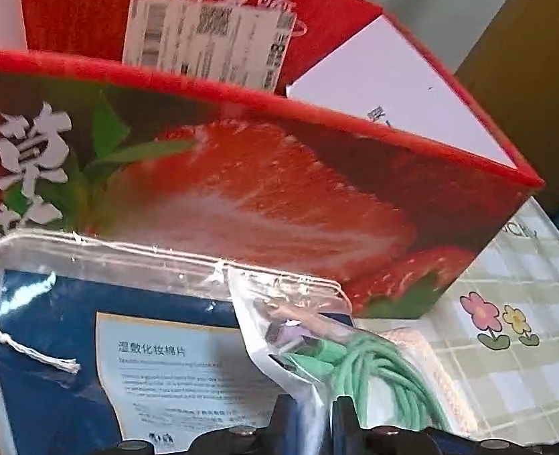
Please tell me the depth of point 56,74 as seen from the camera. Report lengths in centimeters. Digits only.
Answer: 14.3
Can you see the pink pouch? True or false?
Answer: False.
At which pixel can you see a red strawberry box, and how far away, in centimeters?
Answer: 213,185, 19.3 centimeters
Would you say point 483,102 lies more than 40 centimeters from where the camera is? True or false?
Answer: True.
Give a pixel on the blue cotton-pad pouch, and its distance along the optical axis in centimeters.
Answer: 106,366, 17.3 centimeters
